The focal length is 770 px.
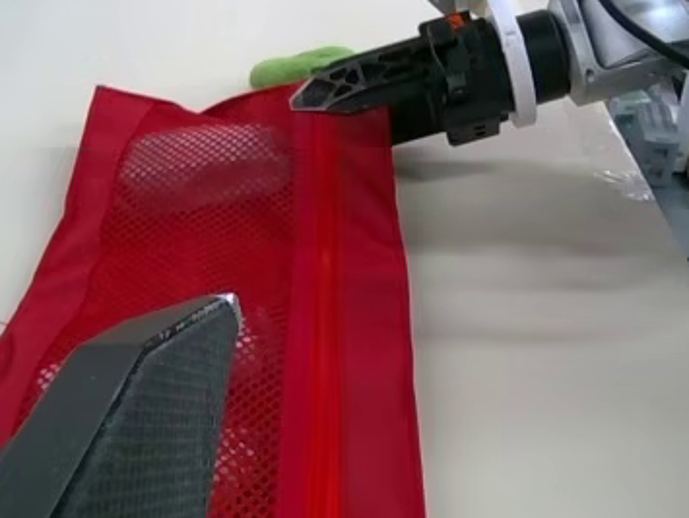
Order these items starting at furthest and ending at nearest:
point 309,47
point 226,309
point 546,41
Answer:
point 309,47, point 546,41, point 226,309

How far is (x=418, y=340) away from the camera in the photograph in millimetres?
324

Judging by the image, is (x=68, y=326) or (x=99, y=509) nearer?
(x=99, y=509)

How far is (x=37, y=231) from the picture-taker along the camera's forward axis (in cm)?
38.6

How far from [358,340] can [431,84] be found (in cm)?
13.7

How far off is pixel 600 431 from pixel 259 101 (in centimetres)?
26.0

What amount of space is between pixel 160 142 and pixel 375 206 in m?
0.127

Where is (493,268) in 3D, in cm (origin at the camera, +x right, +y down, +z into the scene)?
(7.2, 0.5, 35.7)

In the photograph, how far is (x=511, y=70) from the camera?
0.350 m

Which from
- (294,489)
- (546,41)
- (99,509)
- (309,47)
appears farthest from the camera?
(309,47)

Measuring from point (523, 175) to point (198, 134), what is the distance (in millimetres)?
175

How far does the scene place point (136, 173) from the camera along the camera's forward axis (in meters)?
0.393

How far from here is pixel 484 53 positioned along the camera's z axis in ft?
1.157

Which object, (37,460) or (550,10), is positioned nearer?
(37,460)

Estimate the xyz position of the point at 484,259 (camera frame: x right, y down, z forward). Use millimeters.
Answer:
(68, 0, 362)

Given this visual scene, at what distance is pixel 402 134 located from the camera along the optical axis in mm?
394

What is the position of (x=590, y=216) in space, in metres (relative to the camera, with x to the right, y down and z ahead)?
(0.128, -0.022, 0.383)

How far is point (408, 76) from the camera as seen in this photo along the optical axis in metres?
0.370

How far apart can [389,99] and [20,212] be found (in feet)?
0.636

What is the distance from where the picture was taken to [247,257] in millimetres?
349

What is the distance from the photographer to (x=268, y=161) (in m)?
0.386

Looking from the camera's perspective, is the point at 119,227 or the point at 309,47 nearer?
the point at 119,227

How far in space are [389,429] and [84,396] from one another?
0.219m
